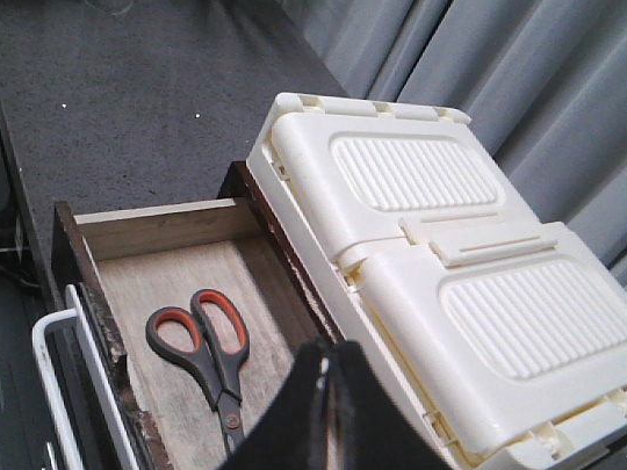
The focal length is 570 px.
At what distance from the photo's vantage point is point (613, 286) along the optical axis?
1.541 ft

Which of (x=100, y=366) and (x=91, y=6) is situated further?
(x=91, y=6)

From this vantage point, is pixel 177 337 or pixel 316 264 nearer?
pixel 316 264

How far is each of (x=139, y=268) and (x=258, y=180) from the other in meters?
0.124

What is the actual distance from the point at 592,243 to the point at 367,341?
495mm

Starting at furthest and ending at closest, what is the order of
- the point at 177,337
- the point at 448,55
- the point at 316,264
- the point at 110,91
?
the point at 448,55
the point at 110,91
the point at 177,337
the point at 316,264

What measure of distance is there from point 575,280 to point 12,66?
0.764 metres

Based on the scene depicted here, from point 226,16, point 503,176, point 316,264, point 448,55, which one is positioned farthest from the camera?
point 226,16

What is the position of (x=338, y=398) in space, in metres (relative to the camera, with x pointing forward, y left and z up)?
(0.093, -0.004, -0.027)

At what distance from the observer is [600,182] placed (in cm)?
76.0

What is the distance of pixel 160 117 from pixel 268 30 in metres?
0.473

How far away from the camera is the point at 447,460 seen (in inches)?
12.92

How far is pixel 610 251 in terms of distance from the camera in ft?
2.413

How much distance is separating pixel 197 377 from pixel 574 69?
2.236 ft

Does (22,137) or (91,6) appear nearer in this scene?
(22,137)

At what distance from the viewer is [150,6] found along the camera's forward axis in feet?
3.567

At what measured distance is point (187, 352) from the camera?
1.438 ft

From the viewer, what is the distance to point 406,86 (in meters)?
1.046

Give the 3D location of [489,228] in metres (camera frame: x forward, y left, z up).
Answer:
(0.452, -0.141, 0.006)

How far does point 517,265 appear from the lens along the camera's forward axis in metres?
0.438

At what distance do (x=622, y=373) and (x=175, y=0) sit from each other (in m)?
1.065

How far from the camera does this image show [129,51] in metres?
0.945

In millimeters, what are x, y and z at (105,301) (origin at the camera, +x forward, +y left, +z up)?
(380, 136, -43)
